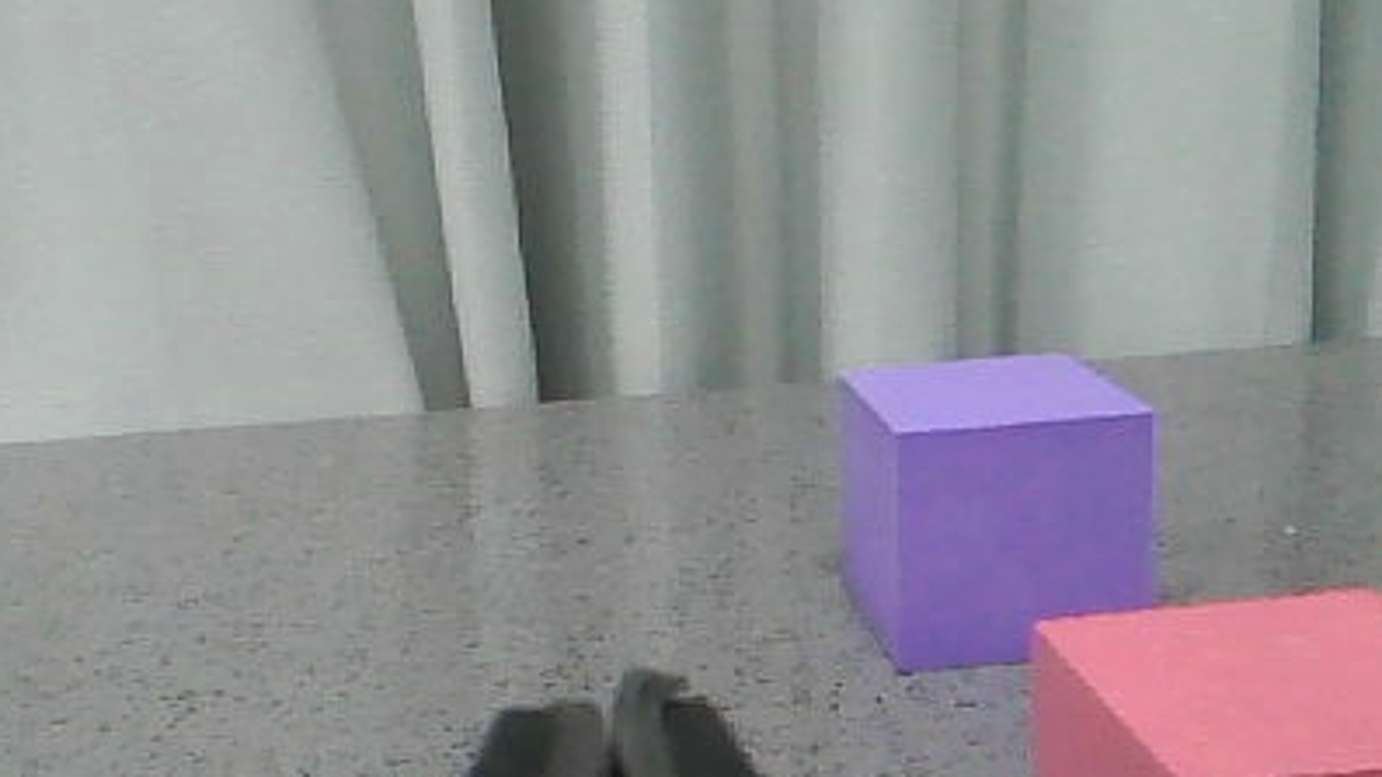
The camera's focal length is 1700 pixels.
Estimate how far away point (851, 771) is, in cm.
36.1
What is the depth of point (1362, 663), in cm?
26.3
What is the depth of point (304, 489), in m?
0.57
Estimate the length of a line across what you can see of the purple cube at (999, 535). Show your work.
Physical span ≈ 7.7 cm
Edges: (995, 360), (1003, 660)
Span in pixels = √((1003 − 995)² + (660 − 360)²) = 300 px
